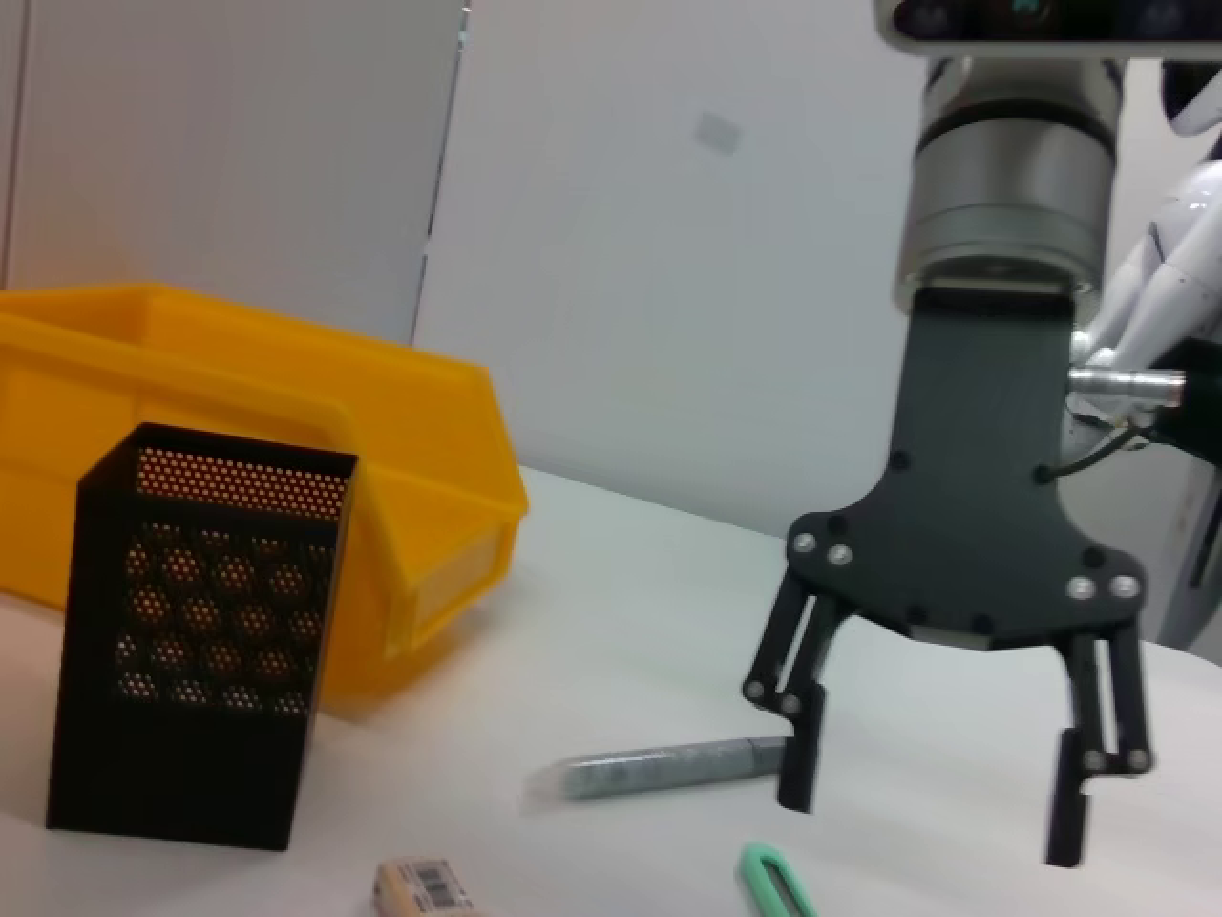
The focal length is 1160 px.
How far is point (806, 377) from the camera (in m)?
0.833
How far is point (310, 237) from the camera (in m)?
0.718
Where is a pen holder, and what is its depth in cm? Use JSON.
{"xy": [210, 535], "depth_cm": 32.9}
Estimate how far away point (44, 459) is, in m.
0.467
